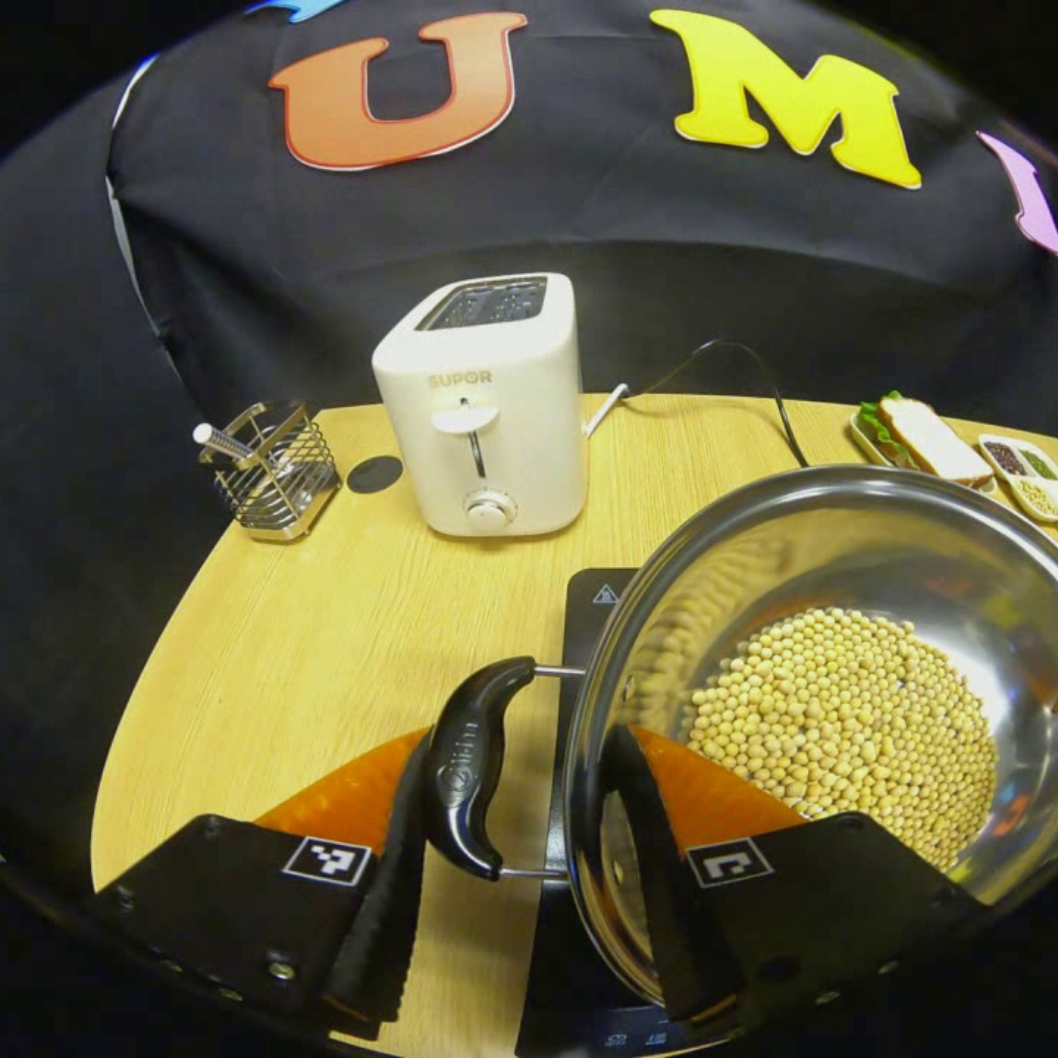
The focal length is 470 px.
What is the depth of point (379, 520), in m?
0.36
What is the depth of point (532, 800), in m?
0.20
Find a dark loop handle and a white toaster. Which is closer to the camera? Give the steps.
Dark loop handle: at (466, 736), depth ≈ 12.2 cm
White toaster: at (479, 354), depth ≈ 22.6 cm
Comparison: 12.2 < 22.6
Closer to the camera: dark loop handle
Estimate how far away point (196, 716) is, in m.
0.23
